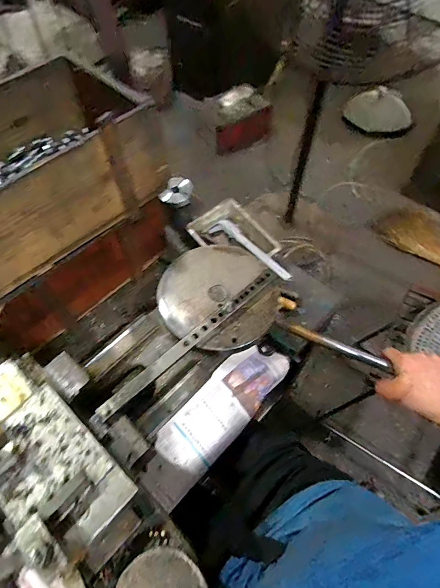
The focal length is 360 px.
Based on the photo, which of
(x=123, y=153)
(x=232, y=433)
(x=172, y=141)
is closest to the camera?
(x=123, y=153)

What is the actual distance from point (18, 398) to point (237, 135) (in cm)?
203.1

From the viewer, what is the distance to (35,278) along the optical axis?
0.557 meters

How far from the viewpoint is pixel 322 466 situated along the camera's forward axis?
1.927ft

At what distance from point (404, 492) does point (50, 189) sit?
1361 millimetres

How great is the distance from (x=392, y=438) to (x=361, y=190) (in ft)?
3.996

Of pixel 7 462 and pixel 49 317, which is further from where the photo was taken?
pixel 49 317

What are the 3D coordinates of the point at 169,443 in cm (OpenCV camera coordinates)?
(-8.2, 23.9, 55.7)

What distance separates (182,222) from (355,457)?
1.036 m

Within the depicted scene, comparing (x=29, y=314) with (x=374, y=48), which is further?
(x=374, y=48)

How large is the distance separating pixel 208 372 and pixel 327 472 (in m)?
0.268

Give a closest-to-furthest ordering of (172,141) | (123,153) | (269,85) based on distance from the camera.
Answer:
(123,153), (269,85), (172,141)

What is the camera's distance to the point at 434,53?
2.253 meters

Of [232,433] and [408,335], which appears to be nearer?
[232,433]

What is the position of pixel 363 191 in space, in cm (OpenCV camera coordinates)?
(72.9, -51.4, 188.7)

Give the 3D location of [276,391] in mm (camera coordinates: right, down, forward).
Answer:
(209, 363, 1322)

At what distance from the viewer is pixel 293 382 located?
132.8 cm

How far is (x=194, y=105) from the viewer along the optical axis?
2.180m

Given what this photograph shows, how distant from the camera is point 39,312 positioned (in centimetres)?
65.1

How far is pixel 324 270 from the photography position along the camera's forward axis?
162.2 cm

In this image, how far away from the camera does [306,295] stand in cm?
161.8

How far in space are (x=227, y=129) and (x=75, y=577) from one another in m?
2.209

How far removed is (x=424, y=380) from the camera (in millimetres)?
488
